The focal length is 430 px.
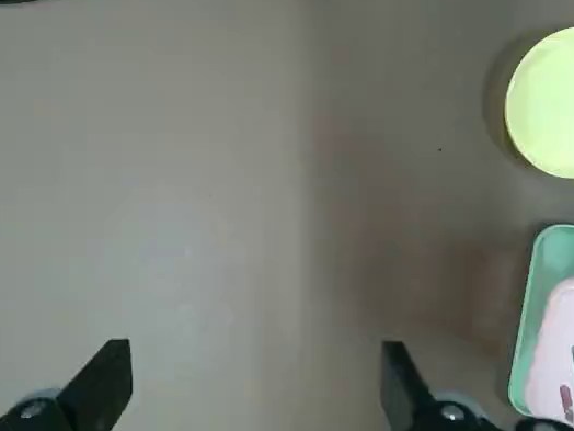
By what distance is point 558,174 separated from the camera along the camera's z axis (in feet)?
1.77

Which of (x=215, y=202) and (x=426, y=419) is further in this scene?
(x=215, y=202)

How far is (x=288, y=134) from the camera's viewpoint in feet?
1.77

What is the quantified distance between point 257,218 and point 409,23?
311 mm

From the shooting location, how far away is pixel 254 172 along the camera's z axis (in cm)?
54.4

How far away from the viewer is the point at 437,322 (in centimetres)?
57.5

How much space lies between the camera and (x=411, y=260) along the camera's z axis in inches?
22.19

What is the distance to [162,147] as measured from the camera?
537mm

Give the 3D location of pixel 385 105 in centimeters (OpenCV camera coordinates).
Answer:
(12.4, -13.9, 54.0)

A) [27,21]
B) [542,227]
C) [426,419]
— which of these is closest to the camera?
[426,419]

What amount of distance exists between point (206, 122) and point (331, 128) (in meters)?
0.16

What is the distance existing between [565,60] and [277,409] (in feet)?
1.93

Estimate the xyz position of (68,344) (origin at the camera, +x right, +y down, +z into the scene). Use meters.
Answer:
(-0.292, 0.173, 0.563)

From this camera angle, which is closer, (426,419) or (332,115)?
(426,419)

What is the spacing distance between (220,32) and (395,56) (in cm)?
22.2

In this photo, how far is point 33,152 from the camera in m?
0.53

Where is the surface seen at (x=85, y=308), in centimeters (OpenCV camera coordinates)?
(-26.6, 12.3, 55.8)

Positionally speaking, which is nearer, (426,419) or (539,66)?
(426,419)

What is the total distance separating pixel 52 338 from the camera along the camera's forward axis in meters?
0.56

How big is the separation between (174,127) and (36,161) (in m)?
0.18

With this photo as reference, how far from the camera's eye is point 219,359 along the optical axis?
22.49 inches

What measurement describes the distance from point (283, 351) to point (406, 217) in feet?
0.79

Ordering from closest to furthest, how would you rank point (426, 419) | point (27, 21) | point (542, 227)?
1. point (426, 419)
2. point (27, 21)
3. point (542, 227)
